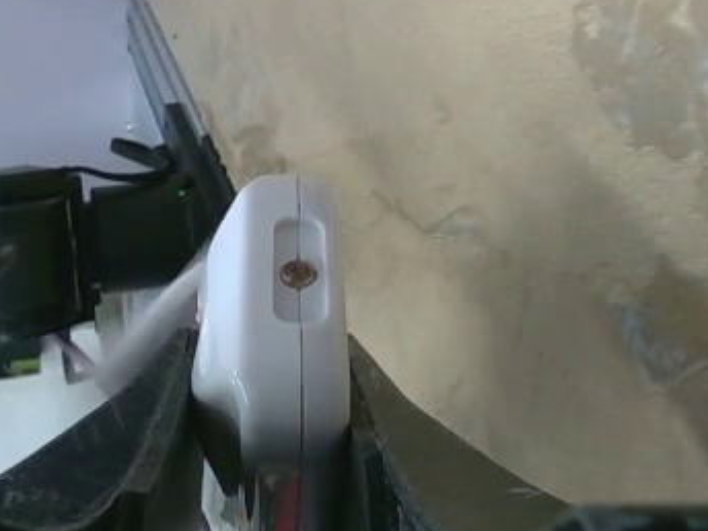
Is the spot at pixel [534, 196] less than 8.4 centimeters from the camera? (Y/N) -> N
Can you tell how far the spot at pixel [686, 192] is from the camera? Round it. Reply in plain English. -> Maybe 14 centimeters.
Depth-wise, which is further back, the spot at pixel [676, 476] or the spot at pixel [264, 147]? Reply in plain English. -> the spot at pixel [264, 147]
